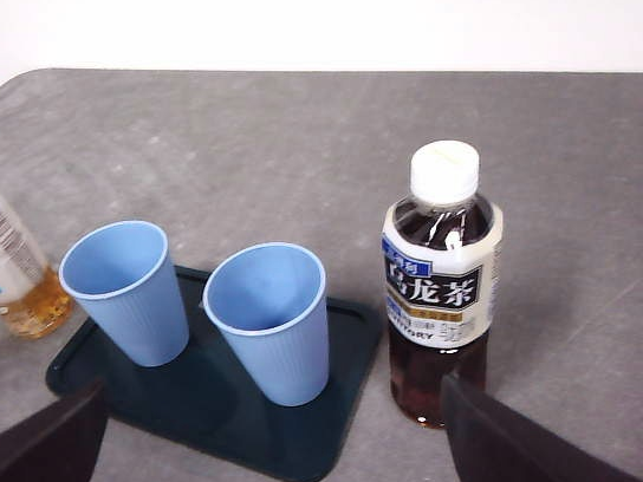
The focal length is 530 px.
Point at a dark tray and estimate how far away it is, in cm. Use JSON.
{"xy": [197, 401], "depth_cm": 42.3}
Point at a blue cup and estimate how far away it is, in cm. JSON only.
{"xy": [118, 273], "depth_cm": 44.4}
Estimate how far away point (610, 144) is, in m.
0.547
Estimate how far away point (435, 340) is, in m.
0.304
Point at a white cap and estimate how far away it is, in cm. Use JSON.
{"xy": [445, 167], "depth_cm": 25.1}
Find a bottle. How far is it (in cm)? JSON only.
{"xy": [442, 233], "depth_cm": 26.0}
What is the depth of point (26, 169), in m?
0.731
